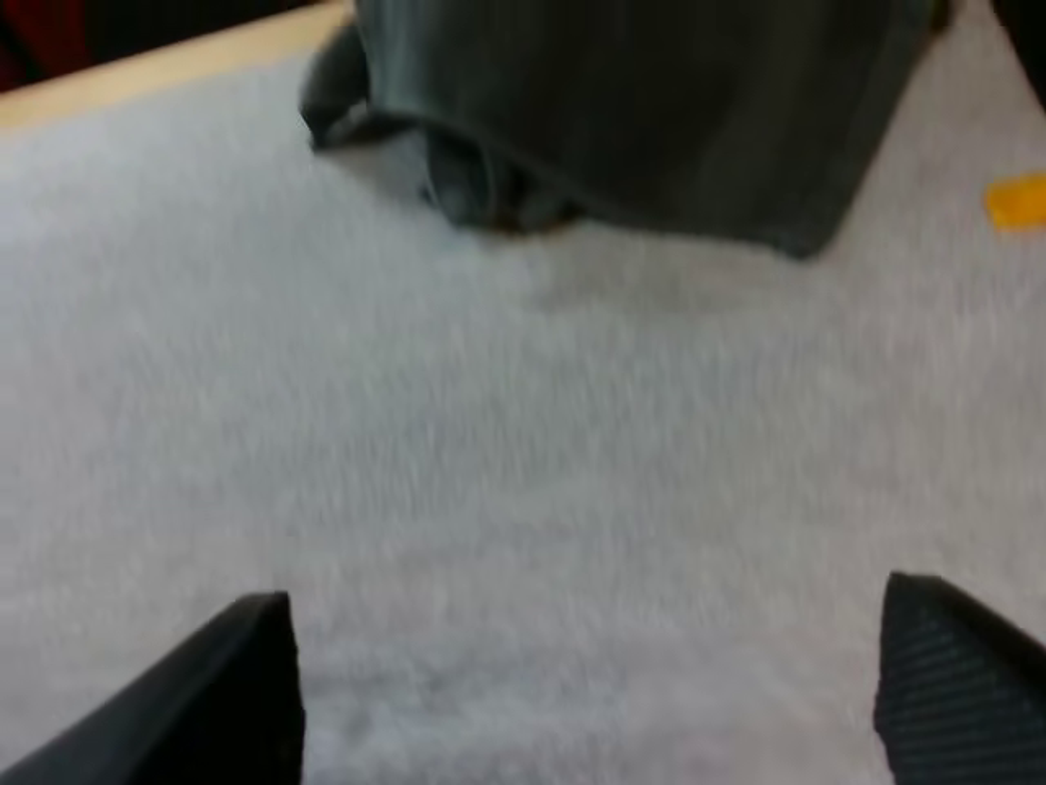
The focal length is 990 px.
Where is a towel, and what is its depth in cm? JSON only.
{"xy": [630, 107], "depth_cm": 40.8}
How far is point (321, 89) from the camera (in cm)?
48.2
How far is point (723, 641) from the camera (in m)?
0.302
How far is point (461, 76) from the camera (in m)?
0.402
